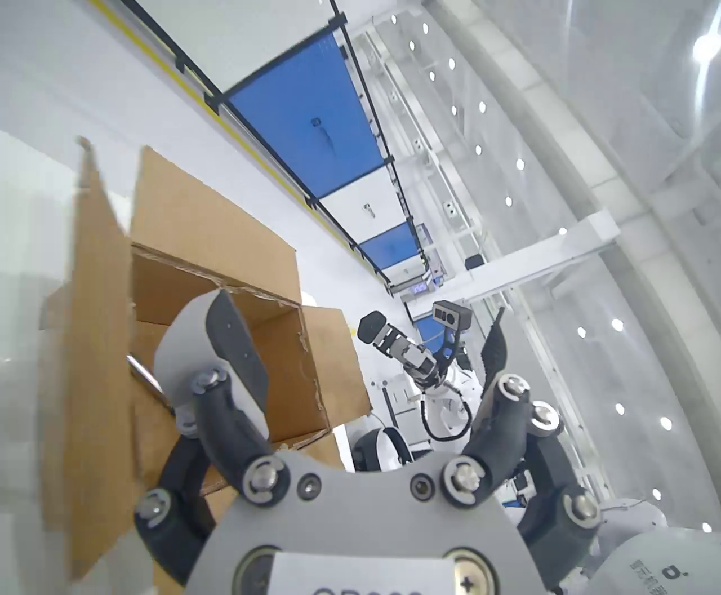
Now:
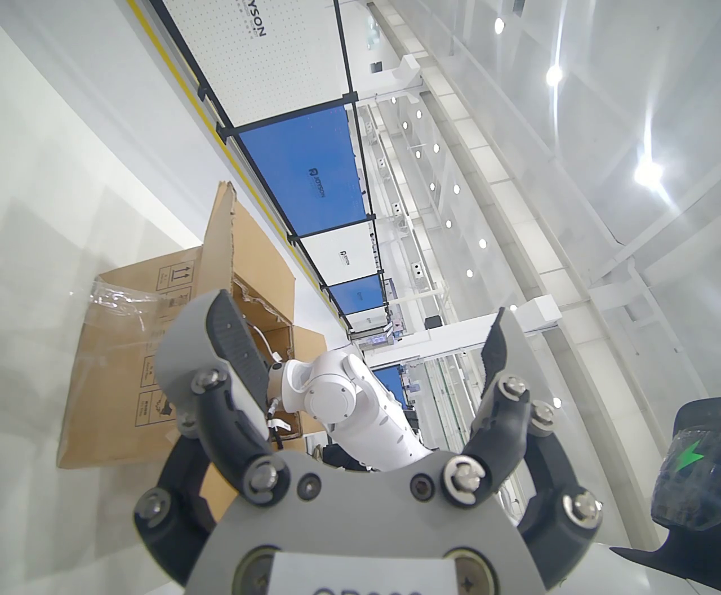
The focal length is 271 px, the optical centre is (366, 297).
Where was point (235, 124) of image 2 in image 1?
[223, 89]
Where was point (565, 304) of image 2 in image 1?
[623, 217]
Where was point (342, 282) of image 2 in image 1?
[371, 237]
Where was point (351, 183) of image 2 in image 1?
[361, 128]
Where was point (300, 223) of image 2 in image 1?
[316, 184]
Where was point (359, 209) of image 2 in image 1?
[375, 154]
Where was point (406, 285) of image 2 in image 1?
[441, 227]
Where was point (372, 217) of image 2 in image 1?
[389, 160]
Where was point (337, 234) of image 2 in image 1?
[356, 187]
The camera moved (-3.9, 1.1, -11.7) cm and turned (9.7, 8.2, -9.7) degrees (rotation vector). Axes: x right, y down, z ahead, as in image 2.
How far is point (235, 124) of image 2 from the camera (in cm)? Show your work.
In image 1: (223, 89)
Lens distortion: too large to triangulate
Depth by eye ≈ 211.1 cm
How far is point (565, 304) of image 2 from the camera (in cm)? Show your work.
In image 1: (623, 217)
Lens distortion: too large to triangulate
Depth by eye ≈ 451.1 cm
